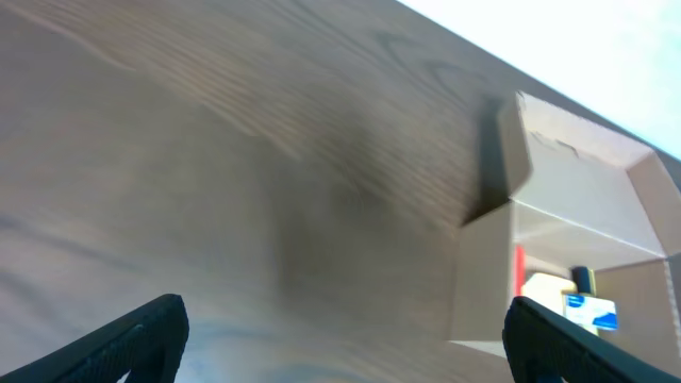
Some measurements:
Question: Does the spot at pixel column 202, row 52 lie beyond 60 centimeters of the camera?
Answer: Nope

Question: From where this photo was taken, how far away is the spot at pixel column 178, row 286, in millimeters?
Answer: 324

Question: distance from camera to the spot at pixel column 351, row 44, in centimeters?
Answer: 49.9

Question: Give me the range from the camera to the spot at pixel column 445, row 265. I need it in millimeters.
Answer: 404

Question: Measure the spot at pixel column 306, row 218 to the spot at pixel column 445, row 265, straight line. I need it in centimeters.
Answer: 17.1

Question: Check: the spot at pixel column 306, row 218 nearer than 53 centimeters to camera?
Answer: Yep

